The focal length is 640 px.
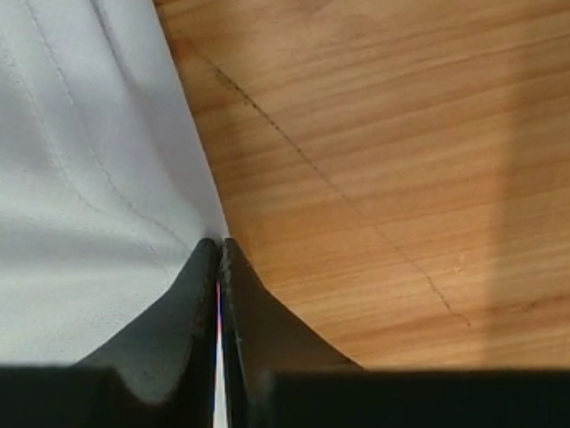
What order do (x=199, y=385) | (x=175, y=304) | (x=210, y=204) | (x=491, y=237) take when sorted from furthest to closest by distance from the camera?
(x=491, y=237) > (x=210, y=204) > (x=175, y=304) > (x=199, y=385)

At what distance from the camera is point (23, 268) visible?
0.492 feet

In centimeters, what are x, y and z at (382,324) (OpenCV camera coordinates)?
(2.9, 3.3, 19.7)

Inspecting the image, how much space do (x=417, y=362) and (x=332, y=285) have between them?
0.170 ft

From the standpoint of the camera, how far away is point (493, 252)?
186 mm

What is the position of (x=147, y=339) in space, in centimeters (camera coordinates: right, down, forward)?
(-1.9, 1.7, 8.8)

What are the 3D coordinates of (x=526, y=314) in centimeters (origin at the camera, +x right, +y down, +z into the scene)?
(7.4, 3.1, 20.8)

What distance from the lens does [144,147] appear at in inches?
5.33

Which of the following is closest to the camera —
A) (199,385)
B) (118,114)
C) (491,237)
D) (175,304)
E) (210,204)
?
(199,385)

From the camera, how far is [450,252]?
18.2 cm

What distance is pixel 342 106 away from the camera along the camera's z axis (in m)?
0.143

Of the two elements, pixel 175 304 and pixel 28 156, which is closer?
pixel 175 304

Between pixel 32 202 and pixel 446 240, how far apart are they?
0.354ft

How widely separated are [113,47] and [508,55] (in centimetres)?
8.6

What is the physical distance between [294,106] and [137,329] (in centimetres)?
6.7

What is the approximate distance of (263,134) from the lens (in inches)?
5.67

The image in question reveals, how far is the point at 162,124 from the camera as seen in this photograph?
13.4 cm

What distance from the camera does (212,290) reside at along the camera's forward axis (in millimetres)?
114

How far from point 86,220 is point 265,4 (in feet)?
0.205

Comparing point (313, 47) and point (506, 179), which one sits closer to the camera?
point (313, 47)

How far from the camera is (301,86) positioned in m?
0.138

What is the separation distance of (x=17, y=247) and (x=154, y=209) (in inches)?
1.32

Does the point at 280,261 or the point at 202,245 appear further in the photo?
the point at 280,261
